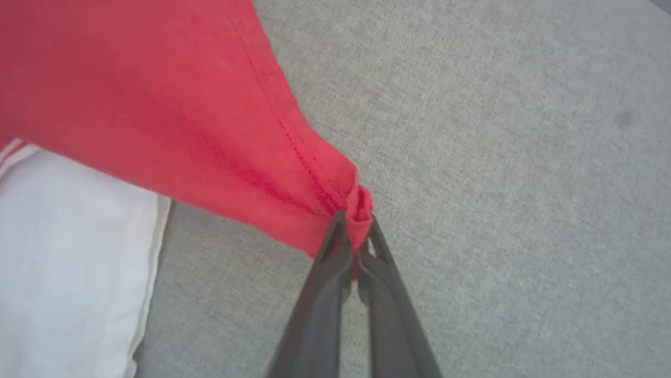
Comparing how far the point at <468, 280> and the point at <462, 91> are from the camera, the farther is the point at <462, 91>.
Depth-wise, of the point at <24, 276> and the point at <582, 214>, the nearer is the point at <24, 276>.
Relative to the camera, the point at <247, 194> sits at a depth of 0.134 metres.
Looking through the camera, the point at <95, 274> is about 0.125 metres away.
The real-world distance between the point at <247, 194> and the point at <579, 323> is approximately 0.181 metres.
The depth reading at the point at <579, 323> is 0.143 metres.
